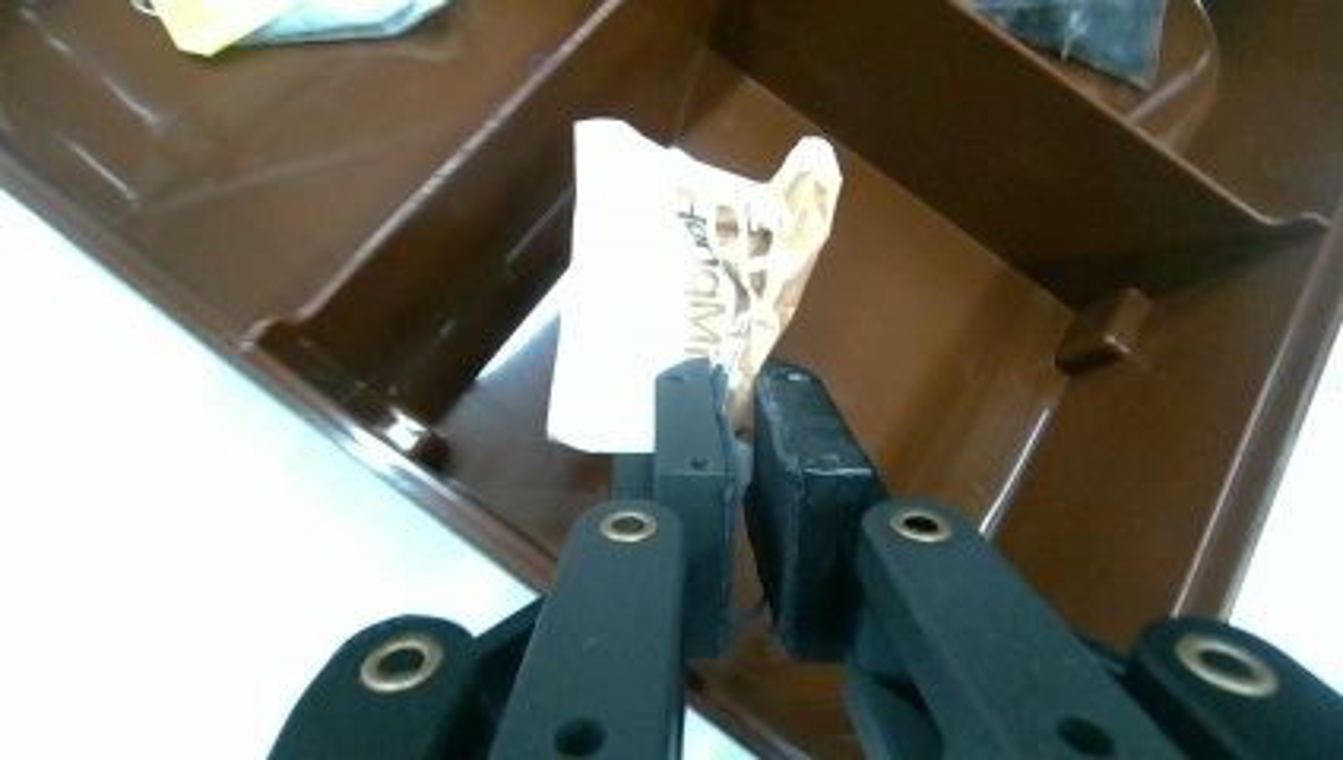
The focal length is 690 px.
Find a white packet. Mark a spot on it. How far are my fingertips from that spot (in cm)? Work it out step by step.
Where the fingertips would meet: at (734, 419), depth: about 11.2 cm
White packet: at (698, 239), depth: about 10.6 cm
Ahead = object depth - fingertip depth = 10.6 - 11.2 = -0.6 cm
Right of the fingertips: about -0.6 cm
Down from the fingertips: about -2.8 cm
Straight-line distance = sqrt(ahead^2 + right^2 + down^2) = sqrt((-0.6)^2 + (-0.6)^2 + (-2.8)^2) = 2.9 cm
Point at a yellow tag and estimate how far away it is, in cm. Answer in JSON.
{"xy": [210, 36], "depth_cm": 14.8}
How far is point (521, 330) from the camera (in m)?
0.15
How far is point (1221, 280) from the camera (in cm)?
13.5
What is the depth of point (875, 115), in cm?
15.7
